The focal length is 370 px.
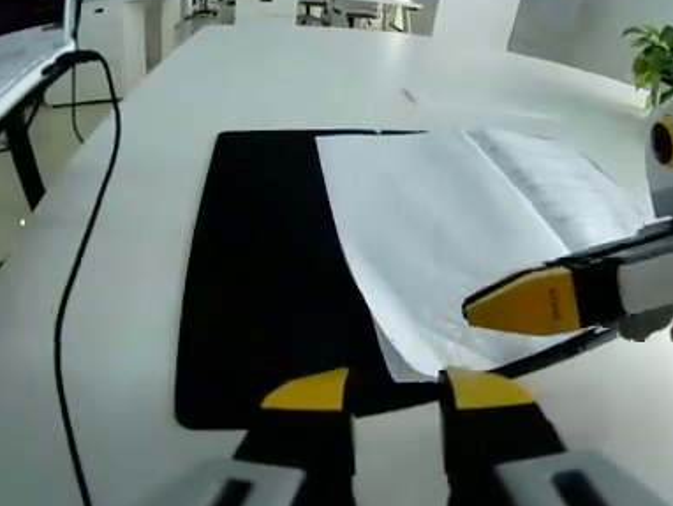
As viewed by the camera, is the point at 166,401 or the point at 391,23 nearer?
the point at 166,401

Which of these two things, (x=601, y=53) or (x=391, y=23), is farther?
(x=391, y=23)

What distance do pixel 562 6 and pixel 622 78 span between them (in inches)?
38.90

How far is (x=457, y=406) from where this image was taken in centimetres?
8.7

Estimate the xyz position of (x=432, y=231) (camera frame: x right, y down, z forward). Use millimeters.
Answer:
(75, -16, 285)

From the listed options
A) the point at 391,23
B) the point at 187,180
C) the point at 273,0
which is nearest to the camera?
the point at 187,180

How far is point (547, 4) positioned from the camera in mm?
2488

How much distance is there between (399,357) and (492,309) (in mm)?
75

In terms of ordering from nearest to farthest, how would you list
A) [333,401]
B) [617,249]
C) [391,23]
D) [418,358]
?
1. [333,401]
2. [617,249]
3. [418,358]
4. [391,23]

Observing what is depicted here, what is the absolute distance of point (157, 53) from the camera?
2594 mm

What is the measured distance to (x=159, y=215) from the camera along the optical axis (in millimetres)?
284

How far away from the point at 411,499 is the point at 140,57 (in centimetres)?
295.3

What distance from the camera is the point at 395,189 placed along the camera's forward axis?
1.073 feet

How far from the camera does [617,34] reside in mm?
1878

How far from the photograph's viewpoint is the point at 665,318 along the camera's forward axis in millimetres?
114

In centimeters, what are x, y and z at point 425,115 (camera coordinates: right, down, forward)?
(12.0, -18.9, 47.6)

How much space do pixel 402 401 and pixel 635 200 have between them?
390 millimetres

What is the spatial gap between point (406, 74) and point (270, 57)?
26.5cm

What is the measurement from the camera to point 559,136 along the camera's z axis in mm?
483

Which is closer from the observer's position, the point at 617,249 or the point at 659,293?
the point at 659,293

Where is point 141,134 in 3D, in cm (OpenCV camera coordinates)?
(-23.7, -12.9, 38.3)

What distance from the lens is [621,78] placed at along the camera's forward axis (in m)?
1.976

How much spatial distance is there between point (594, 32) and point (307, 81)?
3.039 m
